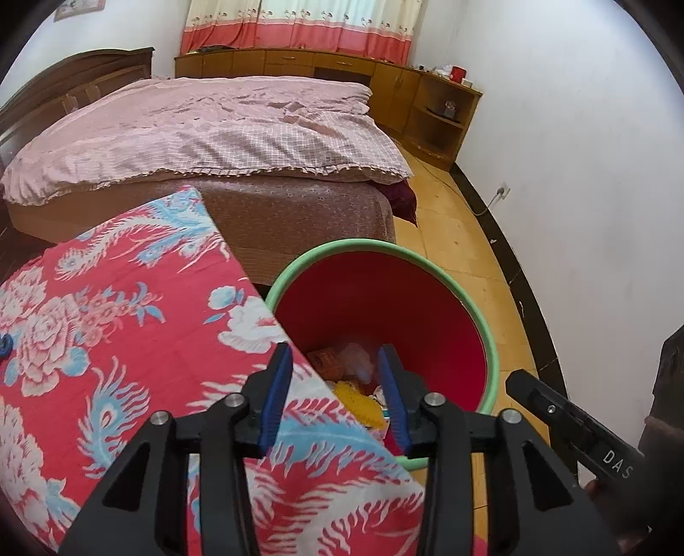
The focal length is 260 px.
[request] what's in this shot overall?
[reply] A bedroom seen past black gripper fingers, with a red floral cloth and a round red bin with a green rim up front, and a bed and wooden cabinets behind.
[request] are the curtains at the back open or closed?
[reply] The curtains are closed.
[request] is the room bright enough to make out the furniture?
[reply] Yes, the room is lit well enough to see the bed and cabinets clearly.
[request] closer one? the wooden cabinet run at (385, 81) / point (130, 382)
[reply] Point (130, 382).
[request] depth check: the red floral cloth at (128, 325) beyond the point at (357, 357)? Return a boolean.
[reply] False
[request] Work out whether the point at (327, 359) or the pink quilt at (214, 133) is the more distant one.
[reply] The pink quilt.
